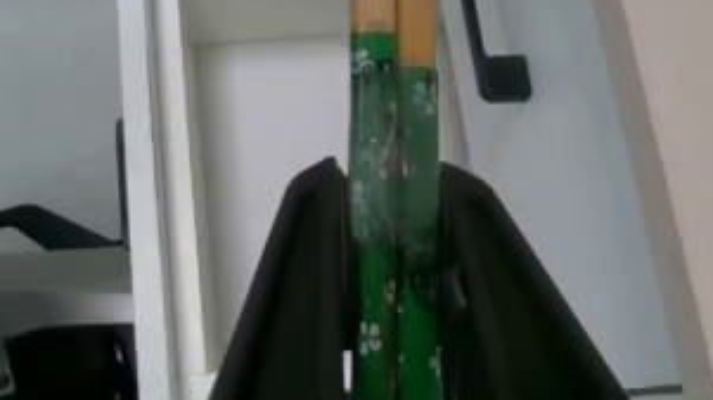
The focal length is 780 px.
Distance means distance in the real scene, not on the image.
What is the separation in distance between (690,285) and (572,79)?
0.386ft

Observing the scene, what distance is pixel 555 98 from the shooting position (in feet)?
1.044

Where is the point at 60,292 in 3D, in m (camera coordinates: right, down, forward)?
(-0.267, 0.083, 0.683)

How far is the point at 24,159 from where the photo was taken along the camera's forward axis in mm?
918

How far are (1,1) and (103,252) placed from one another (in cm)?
45.1

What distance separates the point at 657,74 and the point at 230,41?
462 millimetres

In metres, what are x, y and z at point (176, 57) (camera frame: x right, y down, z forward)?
(-0.118, -0.091, 0.497)

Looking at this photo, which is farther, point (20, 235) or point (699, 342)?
point (20, 235)

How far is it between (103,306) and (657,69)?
0.578 metres

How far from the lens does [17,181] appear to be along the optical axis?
912 millimetres

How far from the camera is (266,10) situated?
0.598 metres

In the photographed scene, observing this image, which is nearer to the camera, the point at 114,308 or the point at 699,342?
the point at 699,342

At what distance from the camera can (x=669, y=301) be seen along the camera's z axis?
216mm

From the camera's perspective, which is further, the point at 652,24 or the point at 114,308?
the point at 114,308

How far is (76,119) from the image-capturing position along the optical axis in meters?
0.931

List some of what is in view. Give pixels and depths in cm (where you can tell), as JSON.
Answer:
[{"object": "chopsticks", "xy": [389, 65]}, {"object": "drawer", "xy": [259, 114], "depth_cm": 62.3}]

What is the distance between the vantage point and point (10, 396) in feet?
2.279

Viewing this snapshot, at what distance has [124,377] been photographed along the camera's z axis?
72.0cm
